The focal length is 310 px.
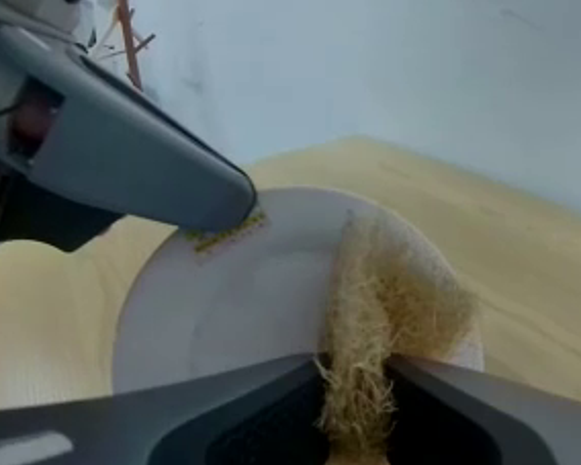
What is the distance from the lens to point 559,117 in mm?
236

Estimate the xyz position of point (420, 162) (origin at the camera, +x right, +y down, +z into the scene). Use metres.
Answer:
(0.175, -0.095, 0.387)

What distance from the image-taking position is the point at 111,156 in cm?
8.7

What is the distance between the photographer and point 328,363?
9.8 cm

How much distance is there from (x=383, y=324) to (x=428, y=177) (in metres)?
0.301

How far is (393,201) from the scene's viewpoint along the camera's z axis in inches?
12.33

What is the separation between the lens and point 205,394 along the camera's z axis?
0.075 m

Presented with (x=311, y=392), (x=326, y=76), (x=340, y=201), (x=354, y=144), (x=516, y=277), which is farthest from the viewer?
(x=326, y=76)

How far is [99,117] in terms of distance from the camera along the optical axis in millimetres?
79

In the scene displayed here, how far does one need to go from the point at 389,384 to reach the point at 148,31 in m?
1.955

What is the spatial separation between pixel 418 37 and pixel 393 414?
430 mm

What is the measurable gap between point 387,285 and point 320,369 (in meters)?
0.039

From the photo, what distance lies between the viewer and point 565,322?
0.154m

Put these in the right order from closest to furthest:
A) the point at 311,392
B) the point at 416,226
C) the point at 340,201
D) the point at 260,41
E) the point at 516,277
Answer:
the point at 311,392
the point at 340,201
the point at 516,277
the point at 416,226
the point at 260,41

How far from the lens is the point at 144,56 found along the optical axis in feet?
5.495

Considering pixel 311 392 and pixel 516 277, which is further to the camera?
pixel 516 277

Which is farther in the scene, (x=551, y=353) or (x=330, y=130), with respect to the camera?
(x=330, y=130)

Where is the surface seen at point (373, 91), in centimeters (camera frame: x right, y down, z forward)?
(12.5, -22.4, 44.4)

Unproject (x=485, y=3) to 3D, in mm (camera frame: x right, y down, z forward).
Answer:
(210, -263, 250)

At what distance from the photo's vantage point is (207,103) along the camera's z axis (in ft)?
3.393

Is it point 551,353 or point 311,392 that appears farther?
point 551,353

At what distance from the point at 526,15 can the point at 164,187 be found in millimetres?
376

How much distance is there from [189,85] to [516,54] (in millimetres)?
1170
